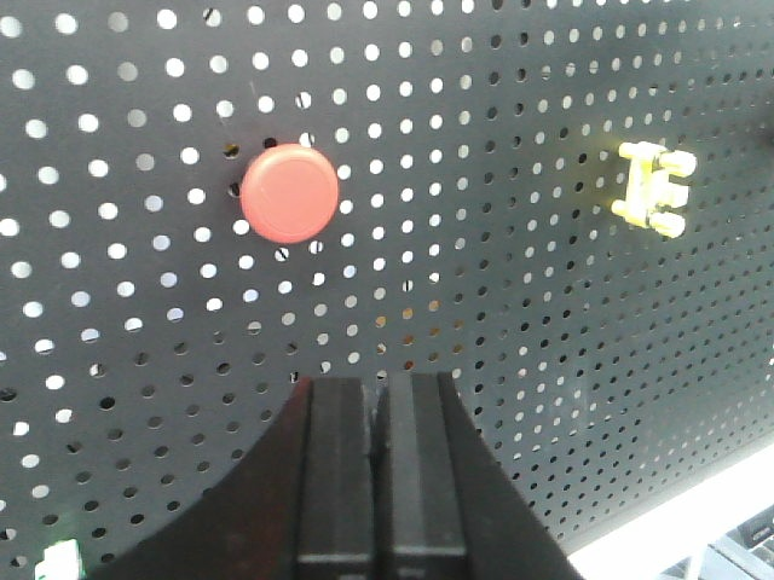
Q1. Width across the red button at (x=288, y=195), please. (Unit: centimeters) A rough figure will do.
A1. About 4 centimeters, judging by the image.

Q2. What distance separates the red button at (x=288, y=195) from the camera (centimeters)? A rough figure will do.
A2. It's about 23 centimeters away.

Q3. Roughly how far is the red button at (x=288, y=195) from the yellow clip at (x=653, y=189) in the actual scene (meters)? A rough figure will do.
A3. 0.19 meters

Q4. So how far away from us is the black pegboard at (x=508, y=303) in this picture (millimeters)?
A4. Somewhere near 332 millimeters.

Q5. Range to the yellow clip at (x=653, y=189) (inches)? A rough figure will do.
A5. Maybe 12 inches.

